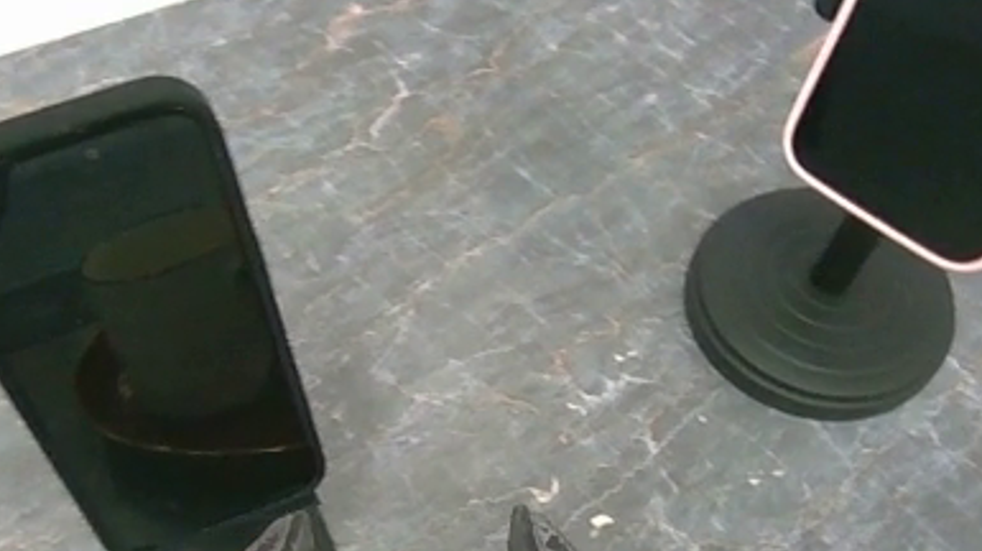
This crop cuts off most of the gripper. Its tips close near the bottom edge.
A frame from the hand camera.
Relative to my fingers, the black upright slab at 116,309 is on my left.
Lining my fingers up with the stand at 822,304 takes a sideways move of 0.17 m right.
Measured left/right from the fingertips, the phone at 945,52 sits 0.15 m right.
